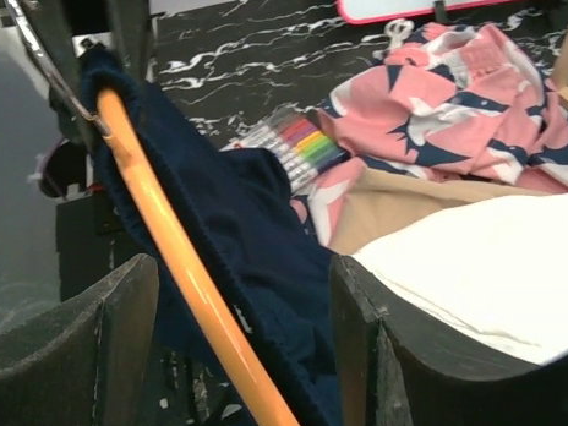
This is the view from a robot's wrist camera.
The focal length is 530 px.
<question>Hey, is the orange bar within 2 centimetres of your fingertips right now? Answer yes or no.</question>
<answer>No</answer>
